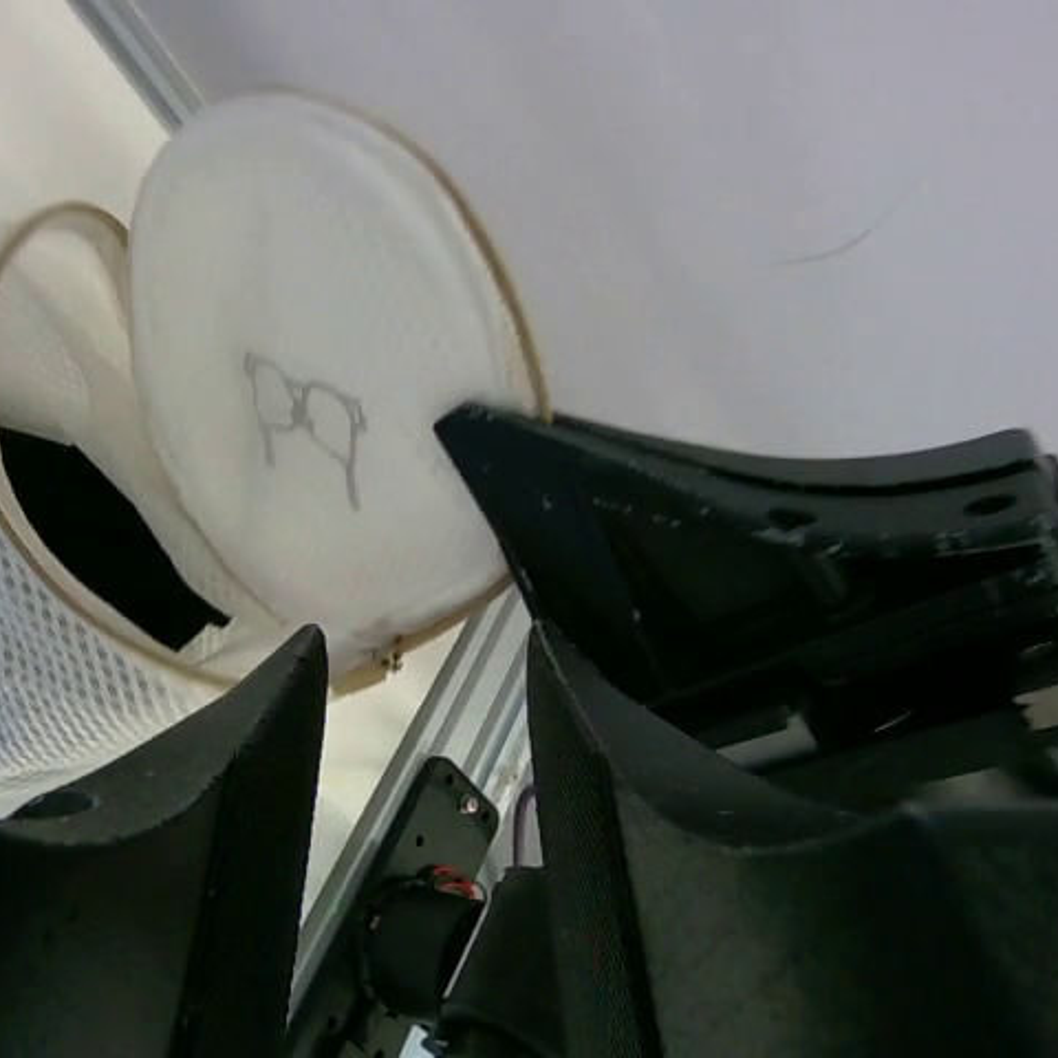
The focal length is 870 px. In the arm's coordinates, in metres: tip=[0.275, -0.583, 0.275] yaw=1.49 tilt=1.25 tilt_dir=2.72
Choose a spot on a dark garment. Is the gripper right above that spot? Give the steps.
Dark garment: pixel (98, 530)
Where the gripper would land: (105, 675)
Gap right in the image: about 0.034 m
Gap up in the image: about 0.062 m
Image right, in the arm's axes = (cos(yaw), sin(yaw)) = (cos(1.49), sin(1.49)) = (0.081, 0.997)
Image up, in the arm's axes = (-sin(yaw), cos(yaw)) = (-0.997, 0.081)
Move = gap right * image right + gap up * image up = 0.034 * (0.081, 0.997) + 0.062 * (-0.997, 0.081) = (-0.059, 0.039) m
New position = tip + move = (0.275, -0.583) + (-0.059, 0.039) = (0.216, -0.544) m
Length of the move = sqrt((-0.059)^2 + 0.039^2) = 0.071 m
Lined up (within 0.02 m)? 0.071 >= 0.02, so no
